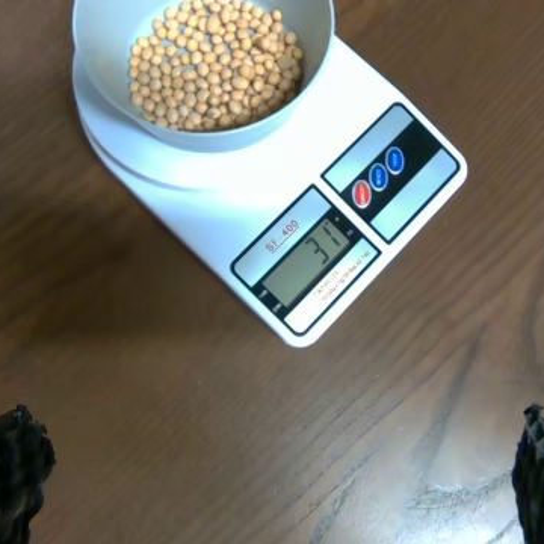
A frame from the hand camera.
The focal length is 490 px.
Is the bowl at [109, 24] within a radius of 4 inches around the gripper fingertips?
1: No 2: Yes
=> 1
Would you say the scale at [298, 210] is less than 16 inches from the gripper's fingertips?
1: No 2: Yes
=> 2
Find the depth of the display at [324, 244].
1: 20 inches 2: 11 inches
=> 2
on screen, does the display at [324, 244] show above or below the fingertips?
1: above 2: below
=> 1
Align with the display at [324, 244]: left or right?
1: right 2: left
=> 1
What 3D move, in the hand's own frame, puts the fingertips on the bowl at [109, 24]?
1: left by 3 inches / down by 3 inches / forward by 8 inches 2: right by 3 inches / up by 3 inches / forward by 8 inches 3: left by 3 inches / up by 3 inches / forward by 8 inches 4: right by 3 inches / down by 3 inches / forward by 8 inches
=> 3
